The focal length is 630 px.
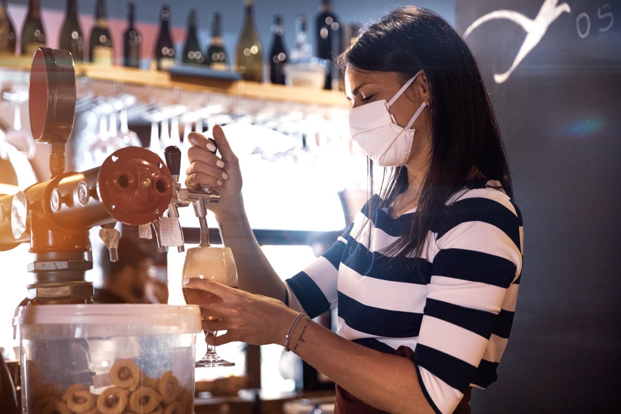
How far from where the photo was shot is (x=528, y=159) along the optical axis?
4.83ft

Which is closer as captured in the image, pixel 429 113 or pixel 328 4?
pixel 429 113

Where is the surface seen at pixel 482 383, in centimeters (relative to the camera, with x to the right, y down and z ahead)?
(30, 31, 111)

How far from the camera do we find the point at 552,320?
4.56ft

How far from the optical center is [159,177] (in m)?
0.68

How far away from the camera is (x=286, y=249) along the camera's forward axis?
9.71 feet

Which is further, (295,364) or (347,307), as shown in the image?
(295,364)

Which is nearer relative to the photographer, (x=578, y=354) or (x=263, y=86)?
(x=578, y=354)

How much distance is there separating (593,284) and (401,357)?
508 millimetres

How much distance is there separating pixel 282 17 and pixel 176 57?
0.64 meters

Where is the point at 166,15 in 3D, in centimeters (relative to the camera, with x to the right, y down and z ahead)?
(-73, -97, 318)

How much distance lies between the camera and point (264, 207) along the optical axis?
2.79 m

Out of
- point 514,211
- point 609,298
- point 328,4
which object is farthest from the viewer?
point 328,4

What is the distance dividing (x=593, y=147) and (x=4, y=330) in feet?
6.95

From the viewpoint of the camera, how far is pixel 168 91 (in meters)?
2.64

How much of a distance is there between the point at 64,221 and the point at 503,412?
1156 millimetres

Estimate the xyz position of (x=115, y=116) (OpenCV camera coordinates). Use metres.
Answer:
(-0.87, -0.41, 2.81)

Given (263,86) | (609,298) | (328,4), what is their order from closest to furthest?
(609,298) < (263,86) < (328,4)

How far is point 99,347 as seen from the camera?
727 mm

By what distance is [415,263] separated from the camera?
3.66 feet

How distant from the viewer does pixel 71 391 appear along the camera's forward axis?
2.38 ft

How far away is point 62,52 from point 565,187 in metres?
1.03

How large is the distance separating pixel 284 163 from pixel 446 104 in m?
1.60
